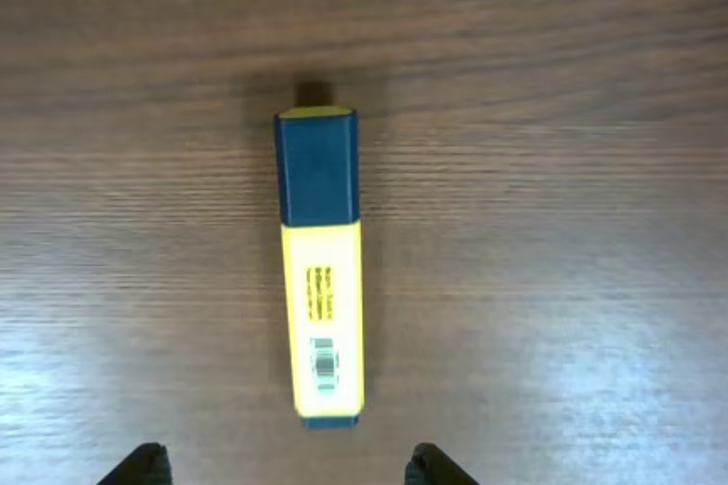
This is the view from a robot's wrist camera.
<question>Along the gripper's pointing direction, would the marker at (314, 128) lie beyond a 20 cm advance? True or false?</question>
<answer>False.</answer>
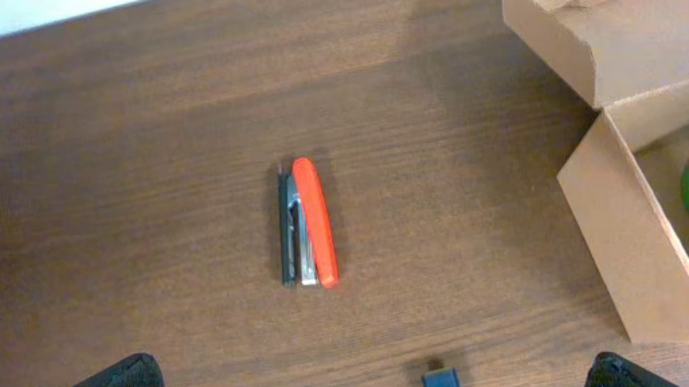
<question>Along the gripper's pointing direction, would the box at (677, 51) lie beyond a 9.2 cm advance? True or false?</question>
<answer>True.</answer>
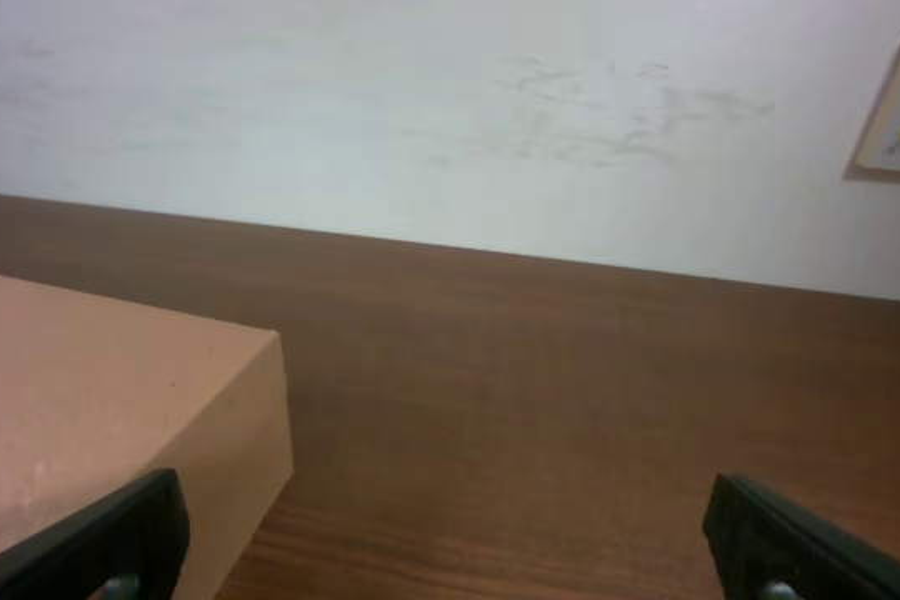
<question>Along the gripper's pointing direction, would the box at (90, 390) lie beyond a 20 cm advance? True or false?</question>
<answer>False.</answer>
